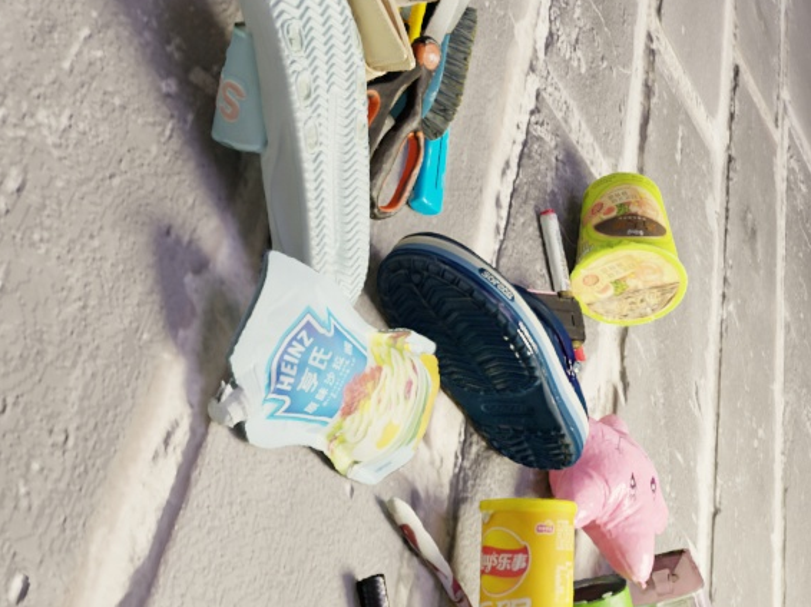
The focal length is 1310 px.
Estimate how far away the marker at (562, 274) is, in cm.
122.3
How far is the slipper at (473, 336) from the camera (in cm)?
99.8
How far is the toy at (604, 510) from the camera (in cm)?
115.1
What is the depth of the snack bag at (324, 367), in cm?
82.8
